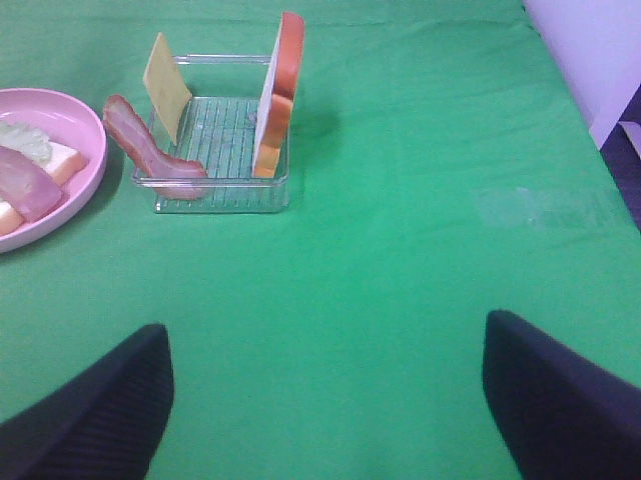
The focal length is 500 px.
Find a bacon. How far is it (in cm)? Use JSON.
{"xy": [27, 187], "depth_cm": 44.0}
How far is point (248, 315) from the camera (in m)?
0.397
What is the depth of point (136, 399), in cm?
9.9
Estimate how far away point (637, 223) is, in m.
0.468
